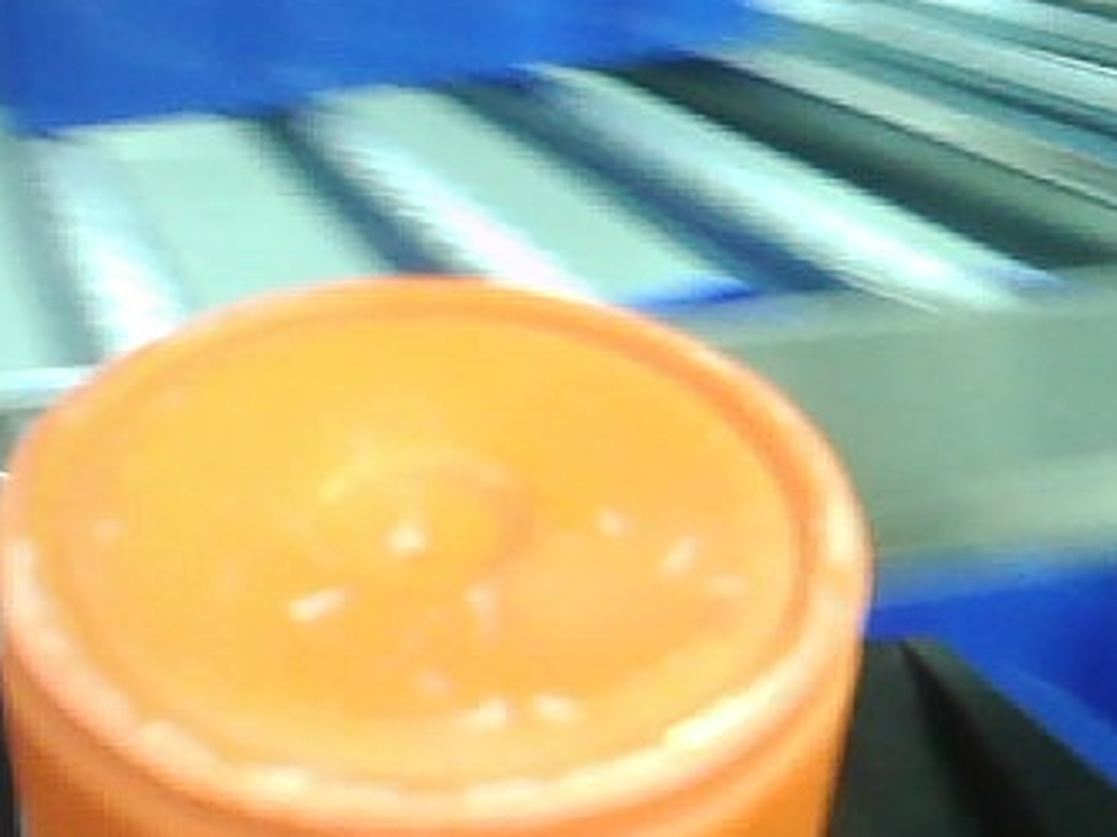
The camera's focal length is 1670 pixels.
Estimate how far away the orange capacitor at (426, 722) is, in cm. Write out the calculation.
Actual size ≈ 4.1 cm
Opposite edges: (5, 722), (848, 722)
Apparent size = 848 − 5 = 843 px
Distance = focal length × actual size ÷ apparent size = 1670 × 4.1 ÷ 843 = 8.1 cm
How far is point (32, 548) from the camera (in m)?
0.09
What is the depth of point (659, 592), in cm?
8.3
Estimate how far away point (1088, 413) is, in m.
0.59
